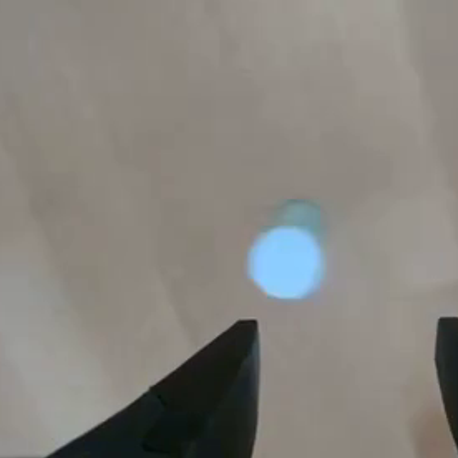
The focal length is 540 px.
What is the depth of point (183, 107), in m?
0.236
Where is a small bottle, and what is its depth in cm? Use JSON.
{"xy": [287, 263], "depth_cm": 18.6}
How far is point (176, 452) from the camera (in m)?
0.061
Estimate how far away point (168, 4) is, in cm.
22.4
